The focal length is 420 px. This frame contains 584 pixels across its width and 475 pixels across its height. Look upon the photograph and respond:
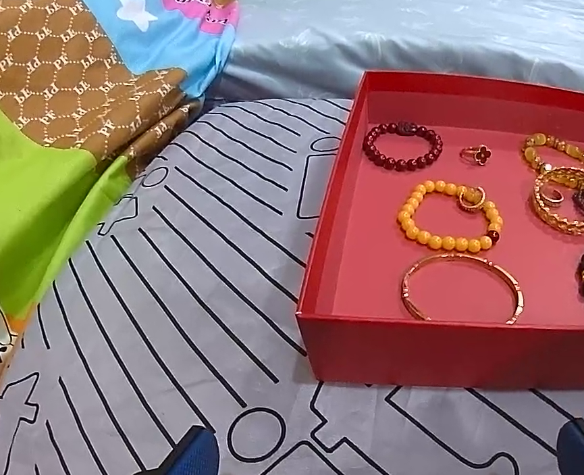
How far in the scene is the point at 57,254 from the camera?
300mm

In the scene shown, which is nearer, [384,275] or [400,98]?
[384,275]

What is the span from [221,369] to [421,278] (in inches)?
4.38

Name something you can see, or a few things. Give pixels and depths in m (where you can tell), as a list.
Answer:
- gold bangle (462, 290)
- ring (475, 153)
- red tray (539, 355): 0.129 m

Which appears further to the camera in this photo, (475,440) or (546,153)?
(546,153)

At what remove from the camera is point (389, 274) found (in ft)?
0.698

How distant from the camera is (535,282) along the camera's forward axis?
192mm

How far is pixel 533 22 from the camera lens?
0.485 metres

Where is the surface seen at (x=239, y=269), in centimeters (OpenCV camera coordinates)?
(-3.0, 1.8, 23.6)

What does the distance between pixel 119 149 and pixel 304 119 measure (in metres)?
0.171

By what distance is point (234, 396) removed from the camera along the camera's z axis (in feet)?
0.584

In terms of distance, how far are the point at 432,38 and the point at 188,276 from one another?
0.366 m

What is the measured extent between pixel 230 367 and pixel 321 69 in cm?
36.7

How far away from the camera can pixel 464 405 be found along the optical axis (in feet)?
0.502

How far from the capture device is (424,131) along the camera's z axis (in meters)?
0.309

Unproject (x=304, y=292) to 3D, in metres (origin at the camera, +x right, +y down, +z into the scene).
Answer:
(0.005, 0.020, 0.150)

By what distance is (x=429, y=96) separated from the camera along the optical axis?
12.11 inches

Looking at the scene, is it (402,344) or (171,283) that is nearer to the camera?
(402,344)
